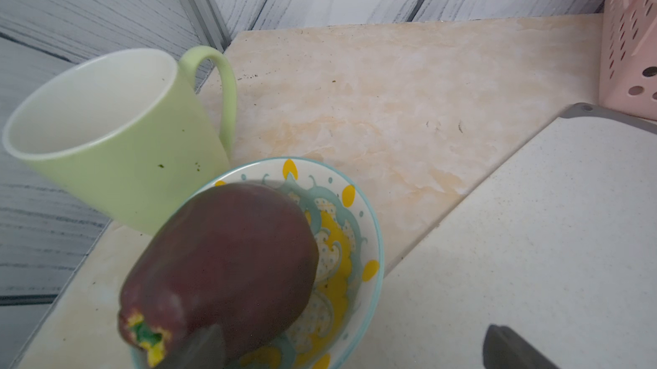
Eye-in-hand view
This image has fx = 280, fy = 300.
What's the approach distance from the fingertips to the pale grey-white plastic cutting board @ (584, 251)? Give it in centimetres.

about 6.2 cm

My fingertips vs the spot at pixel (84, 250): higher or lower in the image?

lower

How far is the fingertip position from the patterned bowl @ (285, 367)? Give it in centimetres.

about 5.3 cm

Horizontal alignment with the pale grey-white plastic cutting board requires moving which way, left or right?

right

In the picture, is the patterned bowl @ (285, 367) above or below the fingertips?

below

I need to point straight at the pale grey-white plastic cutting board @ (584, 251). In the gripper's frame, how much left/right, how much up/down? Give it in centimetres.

right by 14.1 cm, down by 2.6 cm

